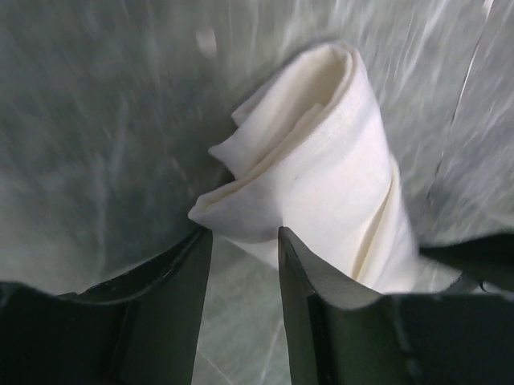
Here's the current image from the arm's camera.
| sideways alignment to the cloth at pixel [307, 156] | right: 2.9 centimeters |
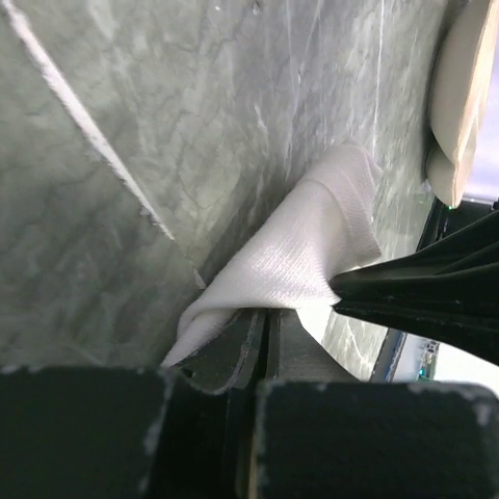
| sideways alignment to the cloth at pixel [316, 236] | right: 1.5 centimeters |
